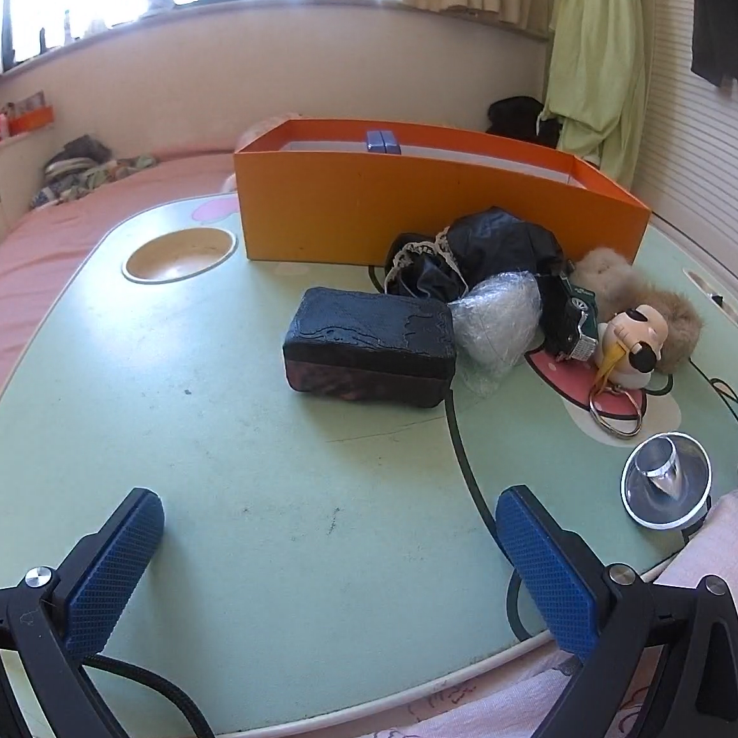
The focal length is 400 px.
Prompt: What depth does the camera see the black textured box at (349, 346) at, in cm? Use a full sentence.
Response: The z-distance from the camera to the black textured box at (349, 346) is 12.5 centimetres.

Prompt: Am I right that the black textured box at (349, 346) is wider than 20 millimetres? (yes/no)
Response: Yes.

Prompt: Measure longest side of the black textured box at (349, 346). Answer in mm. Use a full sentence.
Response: Taking its longest dimension, the black textured box at (349, 346) measures about 55 millimetres.

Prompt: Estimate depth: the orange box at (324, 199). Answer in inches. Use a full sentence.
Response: The z-distance from the camera to the orange box at (324, 199) is 7.2 inches.

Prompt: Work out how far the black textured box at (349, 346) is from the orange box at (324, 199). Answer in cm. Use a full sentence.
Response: distance from the black textured box at (349, 346) to the orange box at (324, 199) is roughly 10.0 centimetres

